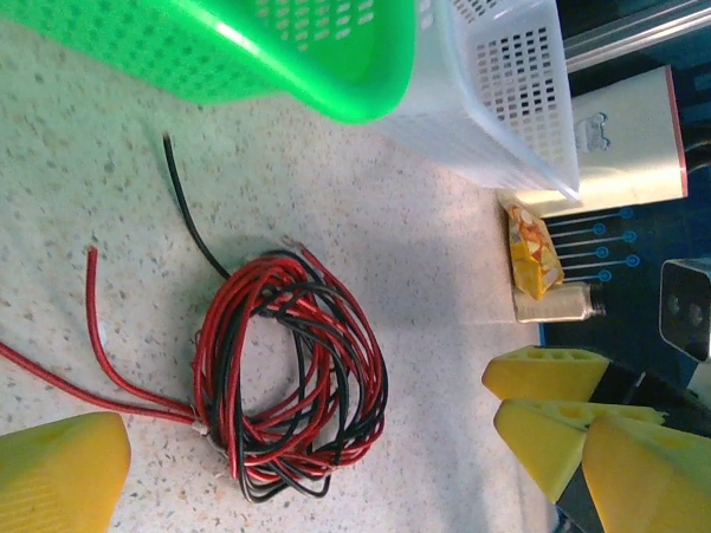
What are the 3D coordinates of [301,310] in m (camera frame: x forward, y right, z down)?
(0.248, -0.029, 0.024)

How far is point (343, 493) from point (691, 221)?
0.636 metres

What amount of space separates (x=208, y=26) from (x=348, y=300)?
0.588 feet

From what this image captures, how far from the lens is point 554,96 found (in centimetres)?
51.9

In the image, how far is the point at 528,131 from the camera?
528 mm

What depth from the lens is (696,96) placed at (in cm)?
66.0

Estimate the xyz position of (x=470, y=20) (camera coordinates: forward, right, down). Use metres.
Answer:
(0.540, 0.134, -0.288)

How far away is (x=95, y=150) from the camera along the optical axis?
187mm

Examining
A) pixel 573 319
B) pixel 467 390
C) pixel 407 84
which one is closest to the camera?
pixel 407 84

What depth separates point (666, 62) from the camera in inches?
26.92

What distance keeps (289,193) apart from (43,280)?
0.146m

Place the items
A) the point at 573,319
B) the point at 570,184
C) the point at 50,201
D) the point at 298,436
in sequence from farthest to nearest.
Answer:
the point at 573,319 → the point at 570,184 → the point at 298,436 → the point at 50,201

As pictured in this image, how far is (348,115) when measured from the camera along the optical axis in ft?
0.569

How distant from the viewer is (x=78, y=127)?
0.599 ft

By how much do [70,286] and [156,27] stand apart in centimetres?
10.0

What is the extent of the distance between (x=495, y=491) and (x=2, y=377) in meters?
0.465

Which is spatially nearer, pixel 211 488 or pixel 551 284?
pixel 211 488

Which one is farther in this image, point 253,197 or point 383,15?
point 253,197

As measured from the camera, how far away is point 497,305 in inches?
21.81

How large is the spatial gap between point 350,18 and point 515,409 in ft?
0.646

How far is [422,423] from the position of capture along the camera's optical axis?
0.376 meters

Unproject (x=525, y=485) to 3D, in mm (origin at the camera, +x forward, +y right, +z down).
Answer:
(559, 208, 267)

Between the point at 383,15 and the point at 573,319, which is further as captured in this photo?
the point at 573,319
